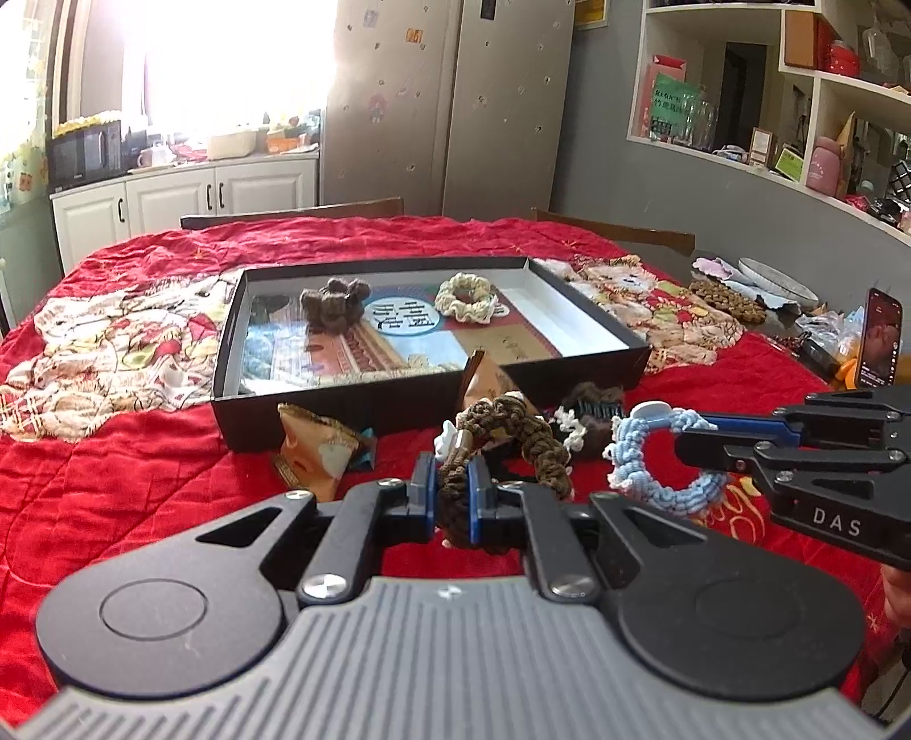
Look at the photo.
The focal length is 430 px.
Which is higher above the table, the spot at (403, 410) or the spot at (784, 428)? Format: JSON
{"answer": "spot at (784, 428)"}

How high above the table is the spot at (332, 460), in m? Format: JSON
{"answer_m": 0.020}

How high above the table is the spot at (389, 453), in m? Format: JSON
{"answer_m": 0.000}

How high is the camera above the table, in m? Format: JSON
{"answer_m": 0.183}

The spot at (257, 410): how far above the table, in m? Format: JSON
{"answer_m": 0.029}

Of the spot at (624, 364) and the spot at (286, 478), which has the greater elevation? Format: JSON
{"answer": "spot at (624, 364)"}

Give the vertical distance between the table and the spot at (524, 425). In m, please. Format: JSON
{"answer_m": 0.066}

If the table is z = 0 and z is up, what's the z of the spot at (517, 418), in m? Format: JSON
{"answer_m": 0.069}

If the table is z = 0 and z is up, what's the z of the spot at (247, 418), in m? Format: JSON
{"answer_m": 0.024}

